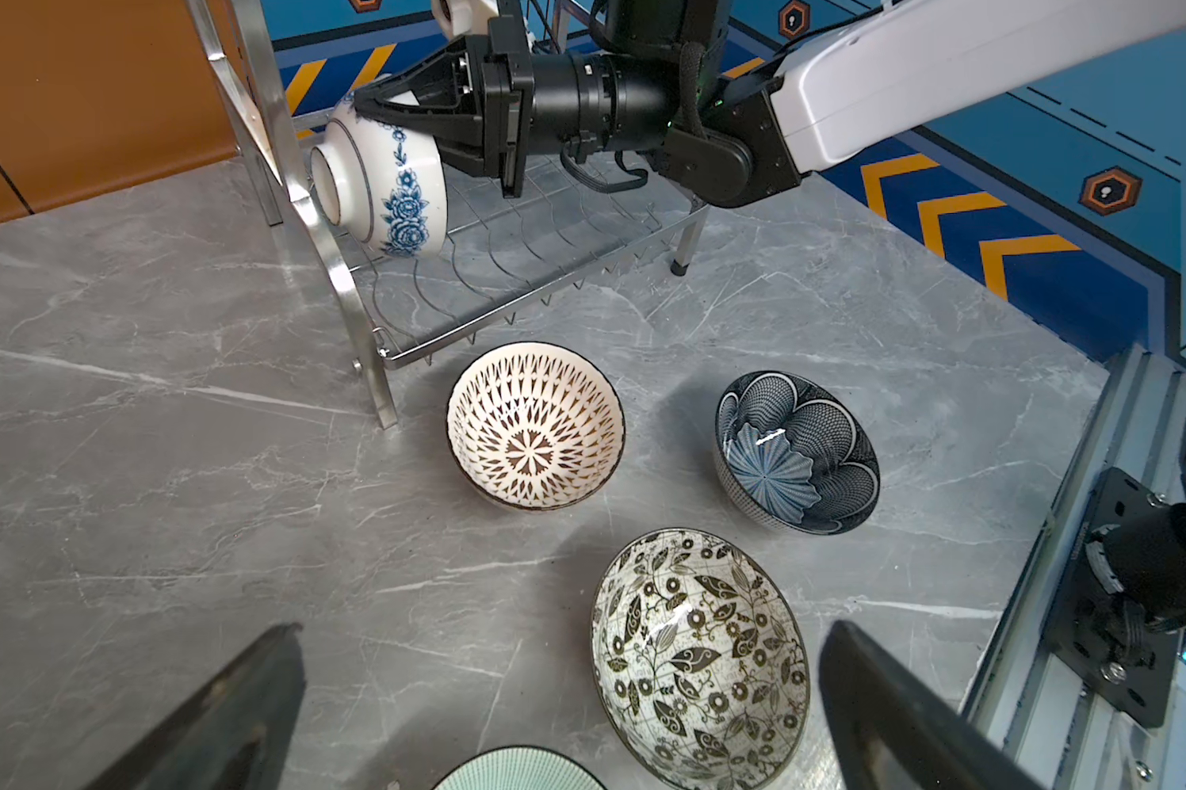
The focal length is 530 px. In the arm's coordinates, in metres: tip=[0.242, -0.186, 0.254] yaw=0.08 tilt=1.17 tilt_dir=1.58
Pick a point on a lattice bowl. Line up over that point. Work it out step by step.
Lattice bowl: pixel (534, 421)
Going straight down, the gripper lands at: (497, 756)
Error right in the image ~ 0.014 m
Error up in the image ~ 0.187 m
Image right, in the arm's axes = (cos(yaw), sin(yaw)) = (cos(0.08), sin(0.08)) = (0.997, 0.080)
Image up, in the arm's axes = (-sin(yaw), cos(yaw)) = (-0.080, 0.997)
Move = error right * image right + error up * image up = 0.014 * (0.997, 0.080) + 0.187 * (-0.080, 0.997) = (-0.001, 0.188) m
Target = tip + move = (0.242, -0.186) + (-0.001, 0.188) = (0.241, 0.002) m
Distance to move = sqrt((-0.001)**2 + 0.188**2) = 0.188 m
Lined up already (within 0.02 m)? 0.188 >= 0.02, so no
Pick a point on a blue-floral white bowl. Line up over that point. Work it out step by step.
Blue-floral white bowl: pixel (392, 195)
Going straight down, the gripper lands at: (497, 756)
Error right in the image ~ -0.090 m
Error up in the image ~ 0.258 m
Image right, in the arm's axes = (cos(yaw), sin(yaw)) = (cos(0.08), sin(0.08)) = (0.997, 0.080)
Image up, in the arm's axes = (-sin(yaw), cos(yaw)) = (-0.080, 0.997)
Move = error right * image right + error up * image up = -0.090 * (0.997, 0.080) + 0.258 * (-0.080, 0.997) = (-0.110, 0.250) m
Target = tip + move = (0.242, -0.186) + (-0.110, 0.250) = (0.132, 0.064) m
Distance to move = sqrt((-0.110)**2 + 0.250**2) = 0.273 m
Lined up already (within 0.02 m)? 0.273 >= 0.02, so no
